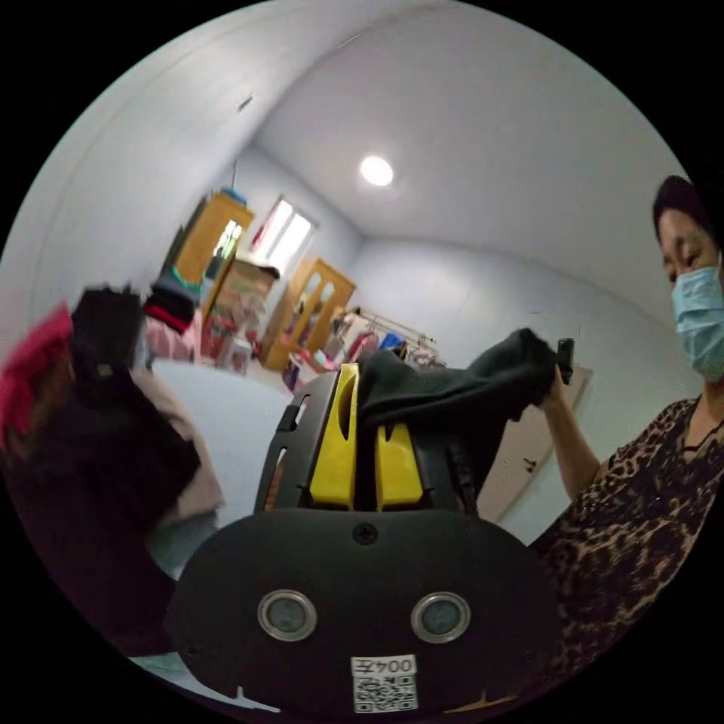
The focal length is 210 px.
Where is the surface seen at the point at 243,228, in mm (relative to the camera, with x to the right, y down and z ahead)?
(-1615, -1878, 2239)

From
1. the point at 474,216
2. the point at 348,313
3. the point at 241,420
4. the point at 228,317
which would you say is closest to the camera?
the point at 241,420

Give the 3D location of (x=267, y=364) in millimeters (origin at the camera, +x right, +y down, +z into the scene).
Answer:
(-1666, -62, 3472)

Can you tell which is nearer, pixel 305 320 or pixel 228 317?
pixel 228 317

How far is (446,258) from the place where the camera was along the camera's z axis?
2.854 metres

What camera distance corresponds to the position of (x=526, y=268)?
2.090 metres

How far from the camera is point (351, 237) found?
3.879 metres

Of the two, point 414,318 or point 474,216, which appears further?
point 414,318

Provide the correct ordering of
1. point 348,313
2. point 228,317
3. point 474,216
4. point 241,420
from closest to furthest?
1. point 241,420
2. point 474,216
3. point 228,317
4. point 348,313

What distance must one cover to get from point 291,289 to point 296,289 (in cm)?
17.7

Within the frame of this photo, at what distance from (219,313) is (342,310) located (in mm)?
1924

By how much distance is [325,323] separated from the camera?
3.800 meters

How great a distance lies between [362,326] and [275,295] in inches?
72.14

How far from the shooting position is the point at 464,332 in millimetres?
2475

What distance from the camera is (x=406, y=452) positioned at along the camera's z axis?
0.075 meters

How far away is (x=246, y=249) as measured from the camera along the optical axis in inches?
111.82

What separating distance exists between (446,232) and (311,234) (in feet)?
7.763

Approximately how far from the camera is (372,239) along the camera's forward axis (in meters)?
3.954

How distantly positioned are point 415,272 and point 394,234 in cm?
104.2

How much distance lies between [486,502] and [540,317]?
2.143 metres

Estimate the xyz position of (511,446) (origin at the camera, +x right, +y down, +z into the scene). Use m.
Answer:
(1.576, 0.827, 1.852)

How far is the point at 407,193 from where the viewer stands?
7.476ft
